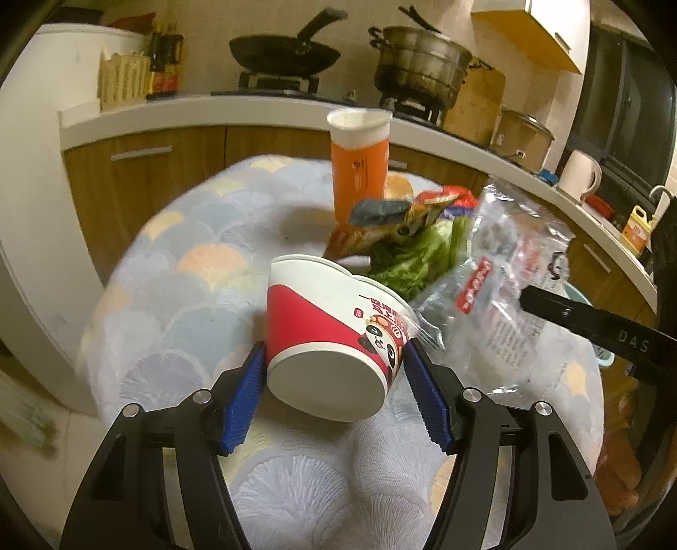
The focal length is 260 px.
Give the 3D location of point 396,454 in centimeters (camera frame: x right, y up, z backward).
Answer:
(3.2, -9.6, -11.8)

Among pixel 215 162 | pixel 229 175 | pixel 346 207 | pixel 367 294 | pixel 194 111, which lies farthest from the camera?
pixel 215 162

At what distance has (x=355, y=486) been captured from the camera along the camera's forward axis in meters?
0.101

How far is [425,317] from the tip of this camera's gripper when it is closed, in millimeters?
52

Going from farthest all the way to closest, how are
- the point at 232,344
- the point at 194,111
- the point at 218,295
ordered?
1. the point at 194,111
2. the point at 218,295
3. the point at 232,344

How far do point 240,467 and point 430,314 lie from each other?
128 mm

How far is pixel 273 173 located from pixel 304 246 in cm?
15.6

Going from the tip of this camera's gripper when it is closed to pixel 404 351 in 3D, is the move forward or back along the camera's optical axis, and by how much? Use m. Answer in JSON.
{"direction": "back", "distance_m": 0.019}

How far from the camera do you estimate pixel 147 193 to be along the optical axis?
397 millimetres

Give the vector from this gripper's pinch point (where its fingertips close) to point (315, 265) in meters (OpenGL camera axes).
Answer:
(-0.011, 0.042, -0.002)

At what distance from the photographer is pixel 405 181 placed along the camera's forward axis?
12.32 inches

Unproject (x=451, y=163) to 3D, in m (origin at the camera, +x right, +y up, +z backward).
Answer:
(0.266, 0.277, -0.528)

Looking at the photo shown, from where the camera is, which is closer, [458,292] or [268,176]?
[458,292]

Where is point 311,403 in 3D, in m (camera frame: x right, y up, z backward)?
(-0.012, -0.053, -0.103)

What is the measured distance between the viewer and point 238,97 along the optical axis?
1.115 feet

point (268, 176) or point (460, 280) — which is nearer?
point (460, 280)

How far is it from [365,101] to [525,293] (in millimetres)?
1028

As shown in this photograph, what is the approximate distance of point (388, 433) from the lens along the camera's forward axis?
0.416 ft

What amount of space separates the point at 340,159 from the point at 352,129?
0.093 ft

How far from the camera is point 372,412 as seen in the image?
0.100 meters

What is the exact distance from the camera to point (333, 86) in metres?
0.803

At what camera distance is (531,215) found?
0.530 feet

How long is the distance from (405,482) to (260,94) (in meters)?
0.600

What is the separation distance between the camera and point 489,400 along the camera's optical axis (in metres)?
0.068

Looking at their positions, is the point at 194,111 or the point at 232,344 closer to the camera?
the point at 232,344

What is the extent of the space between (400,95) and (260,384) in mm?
829

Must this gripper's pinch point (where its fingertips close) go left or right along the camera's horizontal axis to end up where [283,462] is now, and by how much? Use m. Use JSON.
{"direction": "left", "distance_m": 0.027}
